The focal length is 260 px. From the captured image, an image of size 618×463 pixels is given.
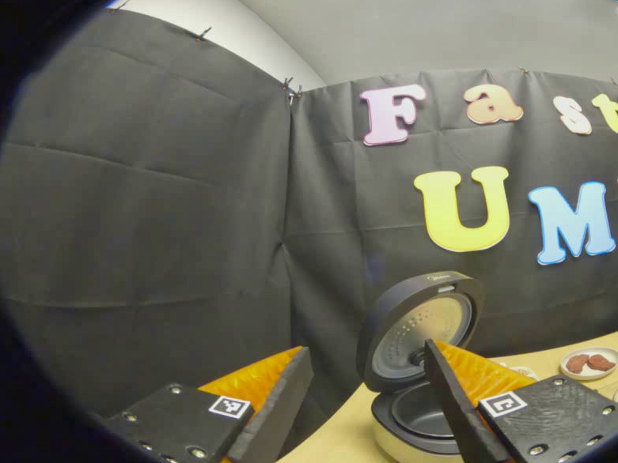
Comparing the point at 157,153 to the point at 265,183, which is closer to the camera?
the point at 157,153

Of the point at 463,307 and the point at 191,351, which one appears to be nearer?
the point at 463,307

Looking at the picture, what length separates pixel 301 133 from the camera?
1.120 metres

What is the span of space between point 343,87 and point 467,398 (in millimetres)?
1384

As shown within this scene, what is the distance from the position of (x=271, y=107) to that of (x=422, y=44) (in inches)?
80.98

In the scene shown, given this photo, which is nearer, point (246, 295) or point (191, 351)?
point (191, 351)

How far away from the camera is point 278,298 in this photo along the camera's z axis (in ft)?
3.167

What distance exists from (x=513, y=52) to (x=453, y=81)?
6.071 ft

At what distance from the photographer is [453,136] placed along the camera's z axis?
2.665 feet

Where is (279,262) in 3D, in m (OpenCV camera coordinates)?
(-0.121, 0.142, 1.011)

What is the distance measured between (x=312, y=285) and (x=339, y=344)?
289 millimetres

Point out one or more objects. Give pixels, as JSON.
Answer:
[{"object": "grey ceiling", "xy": [429, 20]}]

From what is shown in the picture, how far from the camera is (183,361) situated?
0.587 metres

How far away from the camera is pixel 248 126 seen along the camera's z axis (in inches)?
37.55

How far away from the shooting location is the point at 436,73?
2.934 ft

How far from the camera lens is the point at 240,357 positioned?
0.749 metres

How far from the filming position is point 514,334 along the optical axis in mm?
604

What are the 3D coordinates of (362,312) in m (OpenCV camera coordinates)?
(0.183, 0.343, 0.875)
